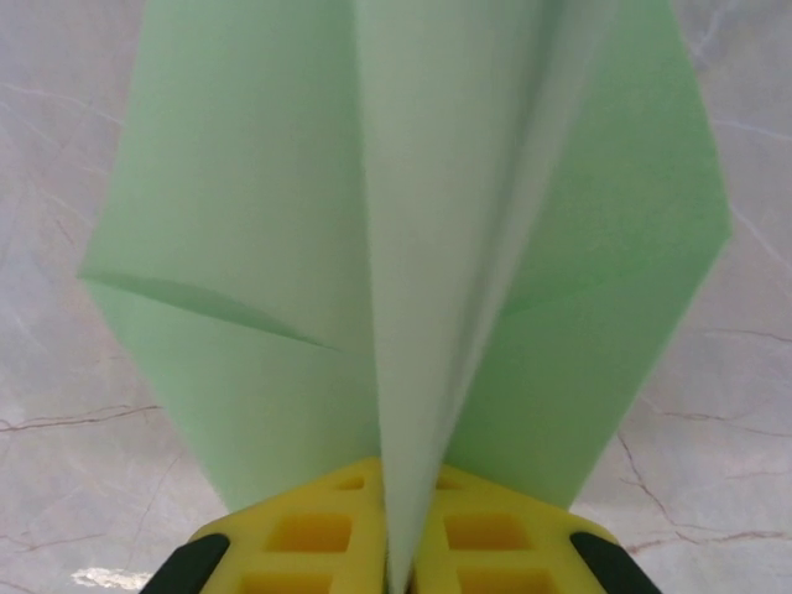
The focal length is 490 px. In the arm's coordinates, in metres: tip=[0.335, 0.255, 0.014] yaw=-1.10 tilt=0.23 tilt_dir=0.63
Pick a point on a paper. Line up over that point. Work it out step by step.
Paper: at (331, 176)
Where the gripper would land: (398, 475)
Gap right in the picture ≈ -0.010 m
Gap up in the picture ≈ 0.057 m
Picture right, in the arm's axes = (cos(yaw), sin(yaw)) = (cos(-1.10), sin(-1.10)) = (0.454, -0.891)
Picture up, in the arm's axes = (-sin(yaw), cos(yaw)) = (0.891, 0.454)
Move = gap right × picture right + gap up × picture up = -0.010 × (0.454, -0.891) + 0.057 × (0.891, 0.454) = (0.046, 0.035) m
Target = tip + move = (0.335, 0.255) + (0.046, 0.035) = (0.381, 0.290) m
Distance to move = √(0.046² + 0.035²) = 0.058 m
Lined up before the move (within 0.02 m)? 0.058 ≥ 0.02, so no
